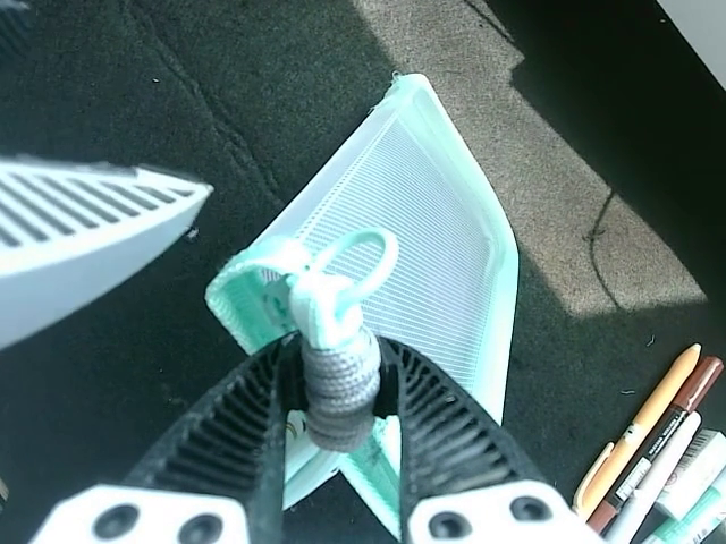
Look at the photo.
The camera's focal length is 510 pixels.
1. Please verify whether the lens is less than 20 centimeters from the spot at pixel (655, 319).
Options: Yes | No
No
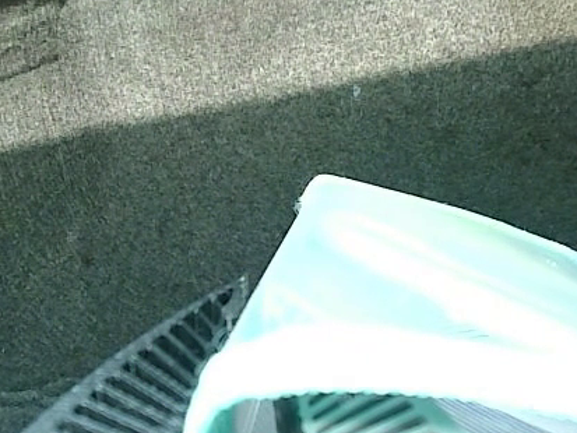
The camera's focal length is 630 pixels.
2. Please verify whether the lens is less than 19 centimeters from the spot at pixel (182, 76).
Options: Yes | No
No
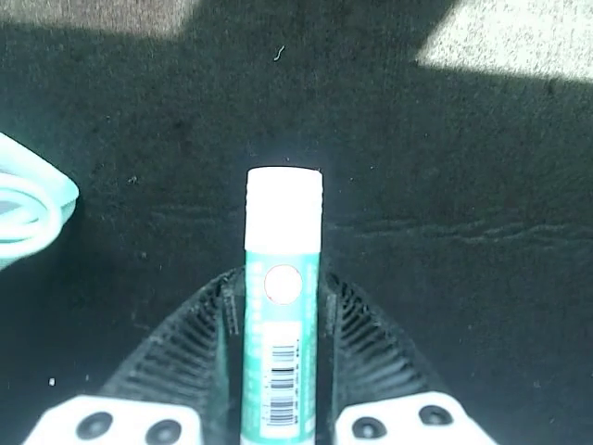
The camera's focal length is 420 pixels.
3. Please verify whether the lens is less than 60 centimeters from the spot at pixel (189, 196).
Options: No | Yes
Yes
